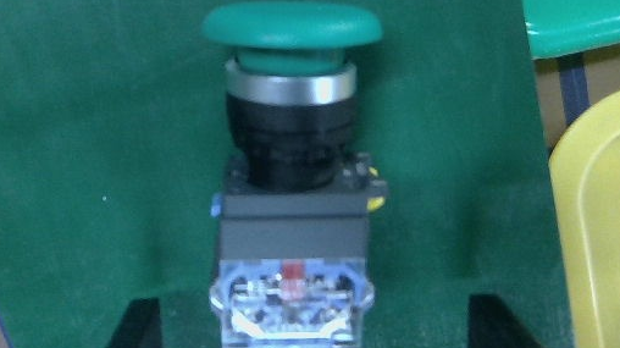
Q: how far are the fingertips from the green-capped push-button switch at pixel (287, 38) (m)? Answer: 0.088 m
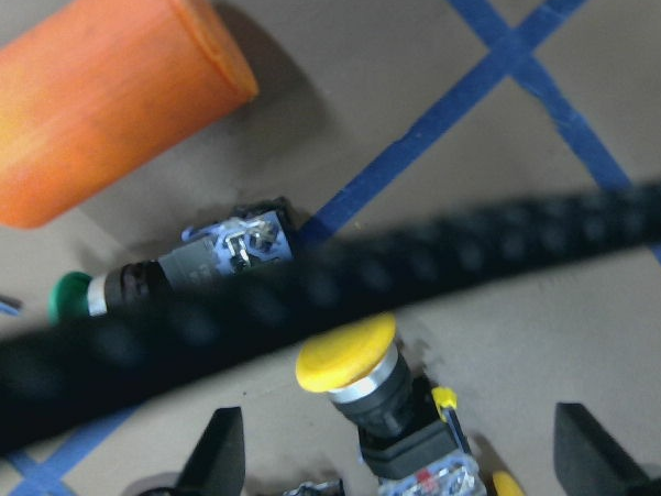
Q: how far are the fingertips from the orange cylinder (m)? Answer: 0.124 m
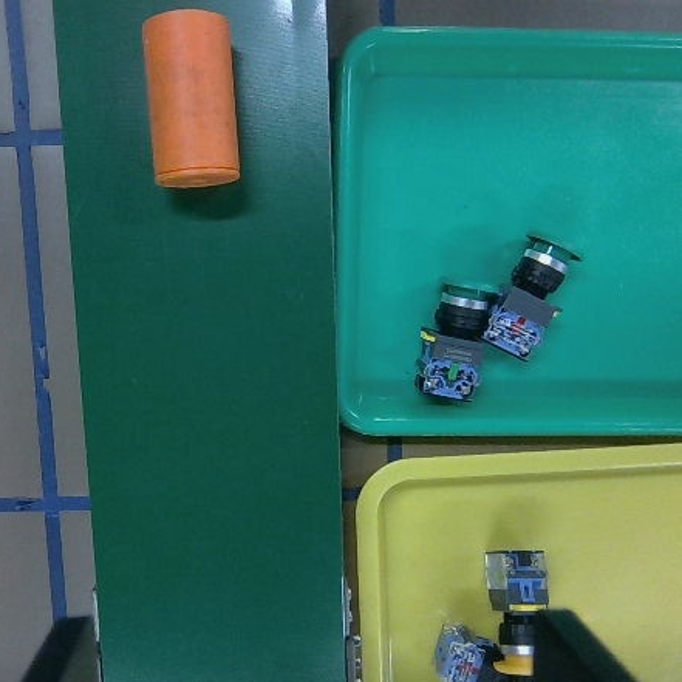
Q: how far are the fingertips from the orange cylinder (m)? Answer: 0.302 m
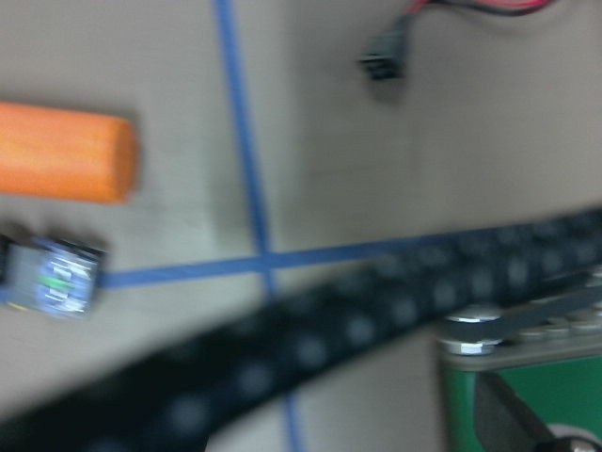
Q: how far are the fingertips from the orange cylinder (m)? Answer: 0.164 m
